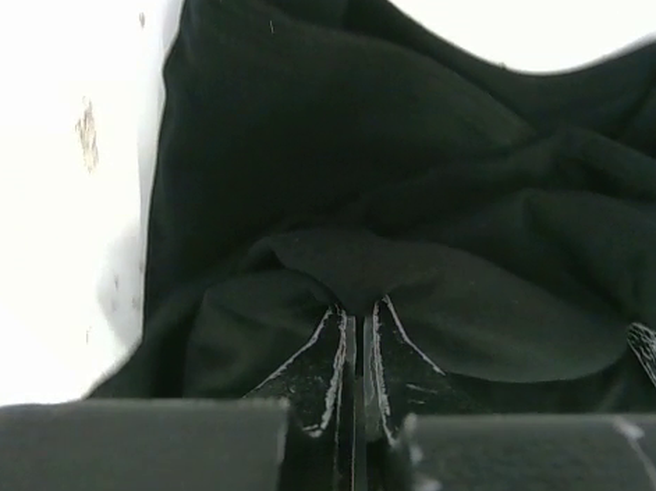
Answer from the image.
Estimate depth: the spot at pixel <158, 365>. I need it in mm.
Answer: About 170 millimeters.
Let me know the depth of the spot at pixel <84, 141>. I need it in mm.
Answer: About 152 millimeters.
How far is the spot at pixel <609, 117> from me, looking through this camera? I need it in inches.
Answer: About 8.3 inches.
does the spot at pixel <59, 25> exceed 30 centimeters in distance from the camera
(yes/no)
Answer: No.
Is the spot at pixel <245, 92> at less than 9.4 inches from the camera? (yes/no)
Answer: Yes.
